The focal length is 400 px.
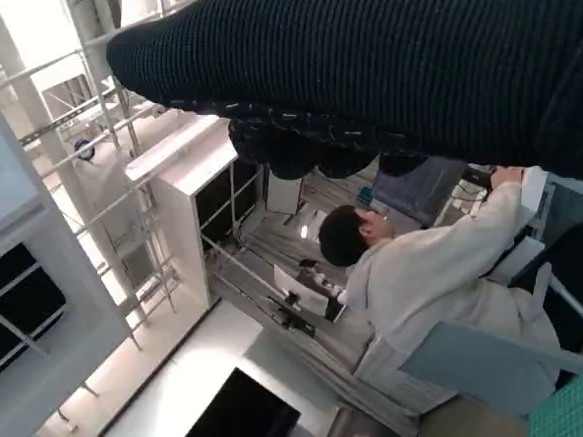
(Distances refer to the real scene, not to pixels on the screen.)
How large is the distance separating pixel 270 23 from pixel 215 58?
13mm

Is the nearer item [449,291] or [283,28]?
[283,28]

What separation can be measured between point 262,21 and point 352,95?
2.1 centimetres

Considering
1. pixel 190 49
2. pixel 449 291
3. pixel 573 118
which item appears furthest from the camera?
pixel 449 291

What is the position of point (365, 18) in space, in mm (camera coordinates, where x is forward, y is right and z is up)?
(63, 12, 32)

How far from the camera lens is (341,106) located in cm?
6.9

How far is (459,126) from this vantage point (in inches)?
2.48

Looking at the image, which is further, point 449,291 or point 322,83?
point 449,291

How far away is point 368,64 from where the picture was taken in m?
0.064

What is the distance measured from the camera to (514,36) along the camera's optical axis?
5.6 centimetres

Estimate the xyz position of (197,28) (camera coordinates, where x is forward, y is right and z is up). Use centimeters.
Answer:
(7.7, -1.8, 3.7)

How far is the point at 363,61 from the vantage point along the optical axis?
0.064 metres

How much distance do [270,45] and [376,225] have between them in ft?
4.112

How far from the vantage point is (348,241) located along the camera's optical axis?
128.9 cm

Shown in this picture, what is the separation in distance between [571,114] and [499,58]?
0.013m

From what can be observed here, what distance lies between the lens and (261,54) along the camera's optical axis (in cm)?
7.1

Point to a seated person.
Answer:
(422,277)

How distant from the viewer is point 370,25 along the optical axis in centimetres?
6.3
